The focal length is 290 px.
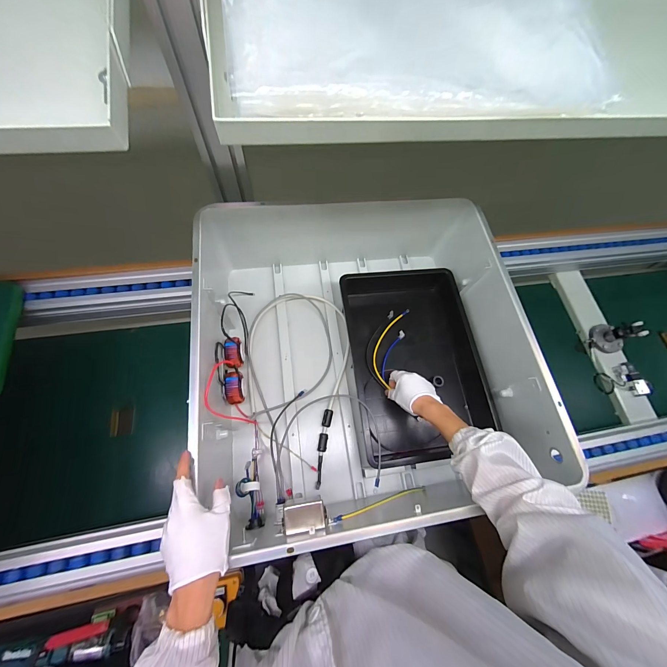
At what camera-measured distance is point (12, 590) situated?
546 mm

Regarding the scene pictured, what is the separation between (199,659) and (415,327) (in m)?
0.669

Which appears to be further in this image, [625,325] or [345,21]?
[625,325]

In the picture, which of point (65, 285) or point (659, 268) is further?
point (659, 268)

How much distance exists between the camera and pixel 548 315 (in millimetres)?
1130

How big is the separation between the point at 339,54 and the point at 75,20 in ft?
1.630

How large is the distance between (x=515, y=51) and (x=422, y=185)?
7.155 ft

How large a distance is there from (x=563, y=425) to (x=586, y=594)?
30.0 centimetres

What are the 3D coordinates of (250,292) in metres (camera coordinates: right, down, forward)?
(-0.216, -0.106, 0.752)

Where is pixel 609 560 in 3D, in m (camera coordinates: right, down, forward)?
(0.251, 0.207, 0.262)

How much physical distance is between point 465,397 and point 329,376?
1.082 feet

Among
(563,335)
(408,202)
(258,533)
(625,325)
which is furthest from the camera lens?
(563,335)

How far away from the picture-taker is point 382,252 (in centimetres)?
83.4

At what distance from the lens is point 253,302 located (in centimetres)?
75.0

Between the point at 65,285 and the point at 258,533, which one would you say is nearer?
the point at 258,533

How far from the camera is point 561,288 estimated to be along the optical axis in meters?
1.071

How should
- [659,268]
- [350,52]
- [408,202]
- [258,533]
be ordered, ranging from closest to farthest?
[350,52]
[258,533]
[408,202]
[659,268]

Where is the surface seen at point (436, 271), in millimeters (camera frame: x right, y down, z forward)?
(264, -158, 740)

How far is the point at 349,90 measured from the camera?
0.845 ft

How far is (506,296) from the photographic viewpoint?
1.916 ft

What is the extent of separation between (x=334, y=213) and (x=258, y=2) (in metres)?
0.492

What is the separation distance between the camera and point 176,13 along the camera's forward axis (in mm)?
374

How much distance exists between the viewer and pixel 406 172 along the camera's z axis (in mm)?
2262
